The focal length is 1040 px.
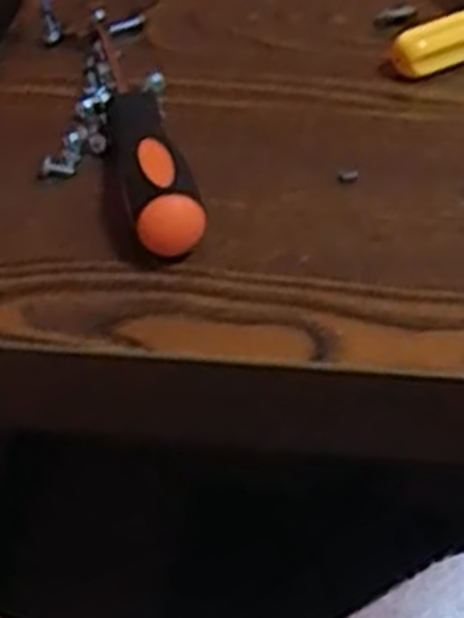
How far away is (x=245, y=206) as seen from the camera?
1.278 feet

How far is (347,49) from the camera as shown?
18.86 inches

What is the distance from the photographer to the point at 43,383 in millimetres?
353

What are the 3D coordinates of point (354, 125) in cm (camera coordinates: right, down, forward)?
(5.0, -7.5, 43.1)

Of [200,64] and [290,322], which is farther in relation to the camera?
[200,64]

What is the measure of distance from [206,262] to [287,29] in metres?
0.181

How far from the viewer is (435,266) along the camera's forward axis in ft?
1.198

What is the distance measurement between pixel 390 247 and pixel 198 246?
2.68 inches

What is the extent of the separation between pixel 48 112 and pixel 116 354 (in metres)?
0.156

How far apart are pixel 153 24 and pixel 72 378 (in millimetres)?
226

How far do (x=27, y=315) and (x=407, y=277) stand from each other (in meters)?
0.131

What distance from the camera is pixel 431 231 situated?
0.378 metres

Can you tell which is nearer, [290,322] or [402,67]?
[290,322]

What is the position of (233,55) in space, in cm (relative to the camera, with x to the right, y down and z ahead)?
(0.1, -11.8, 49.2)

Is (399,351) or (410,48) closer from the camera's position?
(399,351)

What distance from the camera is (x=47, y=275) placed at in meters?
0.371

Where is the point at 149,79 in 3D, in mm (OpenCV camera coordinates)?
(-35, -99, 453)

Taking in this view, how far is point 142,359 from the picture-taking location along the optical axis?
33.7cm

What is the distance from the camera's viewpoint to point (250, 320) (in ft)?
1.134

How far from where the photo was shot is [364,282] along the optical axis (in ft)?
1.174

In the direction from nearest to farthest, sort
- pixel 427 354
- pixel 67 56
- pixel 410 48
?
1. pixel 427 354
2. pixel 410 48
3. pixel 67 56

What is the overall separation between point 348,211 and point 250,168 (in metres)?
0.048

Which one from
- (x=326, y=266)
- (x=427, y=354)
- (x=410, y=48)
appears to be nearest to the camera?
(x=427, y=354)
